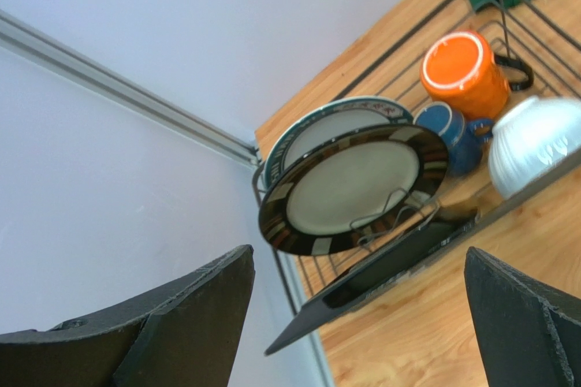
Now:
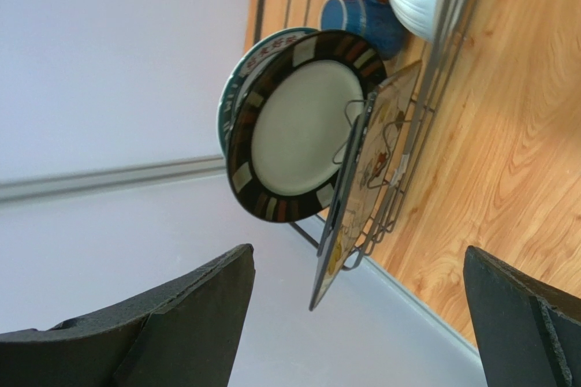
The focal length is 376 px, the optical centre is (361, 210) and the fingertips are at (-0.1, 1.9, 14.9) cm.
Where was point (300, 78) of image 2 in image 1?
[382, 147]
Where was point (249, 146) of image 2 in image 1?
[306, 172]
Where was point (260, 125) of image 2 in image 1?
[326, 162]
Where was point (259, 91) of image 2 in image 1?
[351, 139]
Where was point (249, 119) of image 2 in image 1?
[327, 154]
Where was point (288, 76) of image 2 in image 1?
[377, 141]
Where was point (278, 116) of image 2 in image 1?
[343, 164]
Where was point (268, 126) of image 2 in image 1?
[330, 166]
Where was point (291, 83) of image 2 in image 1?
[374, 147]
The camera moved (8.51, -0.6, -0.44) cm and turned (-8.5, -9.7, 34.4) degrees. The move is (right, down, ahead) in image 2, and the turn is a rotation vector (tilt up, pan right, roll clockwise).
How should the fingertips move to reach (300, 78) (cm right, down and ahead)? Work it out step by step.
Match in image 1: (382, 147)
Lens distortion: small
Without the rotation = (382, 147) rotated by (8.5, 9.7, -34.4) degrees = (386, 70)
Parallax in x = 386 − 300 = 86 px
Pixels from centre = 386 − 361 = 25 px
Depth = (focal length × move right − pixels from centre × move ahead) / parallax = (376 × 8.51 − 25 × (-0.44)) / 86 = (3199.76 − (-11)) / 86 = 3210.76 / 86 = 37.3 cm
Right of the camera = (x − centre x) × depth / focal length = (300 − 361) × 37.3 / 376 = -6.1 cm
Down from the camera = (y − centre y) × depth / focal length = (78 − 210) × 37.3 / 376 = -13.1 cm
Offset = (right, down, depth) − fingertips = (-6.1, -13.1, 37.3) − (-0.1, 1.9, 14.9) = (-6.0, -15.0, 22.4) cm
Would the fingertips close on that exact spot? no
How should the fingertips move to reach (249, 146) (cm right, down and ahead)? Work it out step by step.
Match in image 1: (306, 172)
Lens distortion: small
Without the rotation = (306, 172) rotated by (8.5, 9.7, -34.4) degrees = (338, 138)
Parallax in x = 338 − 249 = 89 px
Pixels from centre = 338 − 361 = -23 px
Depth = (focal length × move right − pixels from centre × move ahead) / parallax = (376 × 8.51 − (-23) × (-0.44)) / 89 = (3199.76 − 10.12) / 89 = 3189.64 / 89 = 35.8 cm
Right of the camera = (x − centre x) × depth / focal length = (249 − 361) × 35.8 / 376 = -10.7 cm
Down from the camera = (y − centre y) × depth / focal length = (146 − 210) × 35.8 / 376 = -6.1 cm
Offset = (right, down, depth) − fingertips = (-10.7, -6.1, 35.8) − (-0.1, 1.9, 14.9) = (-10.6, -8.0, 20.9) cm
Would the fingertips close on that exact spot? no
